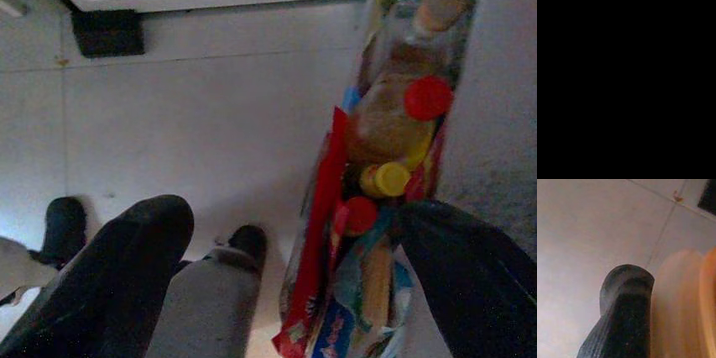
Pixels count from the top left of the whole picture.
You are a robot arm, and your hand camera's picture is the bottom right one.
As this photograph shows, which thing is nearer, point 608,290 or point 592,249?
point 608,290

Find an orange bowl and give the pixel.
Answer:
[703,340]

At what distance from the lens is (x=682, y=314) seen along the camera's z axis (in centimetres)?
7.7

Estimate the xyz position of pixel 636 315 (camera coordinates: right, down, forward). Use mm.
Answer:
(3, 11, 70)

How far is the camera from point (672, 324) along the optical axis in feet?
0.253

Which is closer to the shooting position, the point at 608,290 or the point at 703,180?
the point at 608,290

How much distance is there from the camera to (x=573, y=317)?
25.67 inches

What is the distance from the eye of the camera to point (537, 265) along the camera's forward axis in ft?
2.145

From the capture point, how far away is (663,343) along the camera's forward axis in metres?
0.076

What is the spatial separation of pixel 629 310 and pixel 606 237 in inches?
22.63

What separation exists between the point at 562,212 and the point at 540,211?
1.80 inches

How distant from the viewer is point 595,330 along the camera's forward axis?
0.070m

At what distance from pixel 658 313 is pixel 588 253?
570 mm

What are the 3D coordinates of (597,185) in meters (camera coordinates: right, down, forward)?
(-0.061, -0.181, 0.636)

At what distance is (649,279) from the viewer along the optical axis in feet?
0.309

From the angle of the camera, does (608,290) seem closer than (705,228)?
Yes

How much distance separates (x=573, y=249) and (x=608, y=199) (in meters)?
0.133

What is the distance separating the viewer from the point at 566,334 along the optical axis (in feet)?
2.148
